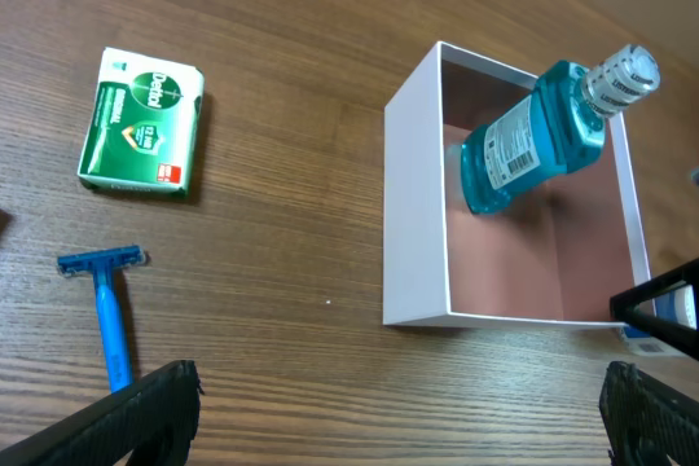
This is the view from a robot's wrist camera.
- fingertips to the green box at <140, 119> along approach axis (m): 0.19
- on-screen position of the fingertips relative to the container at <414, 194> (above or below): below
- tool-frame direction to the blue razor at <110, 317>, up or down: down
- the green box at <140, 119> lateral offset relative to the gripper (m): 0.16 left
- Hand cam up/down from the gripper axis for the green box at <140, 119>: up
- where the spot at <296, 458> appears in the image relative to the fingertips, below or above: below
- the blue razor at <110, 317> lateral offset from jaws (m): 0.16 left
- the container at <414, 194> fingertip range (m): 0.21
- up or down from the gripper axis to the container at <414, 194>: down
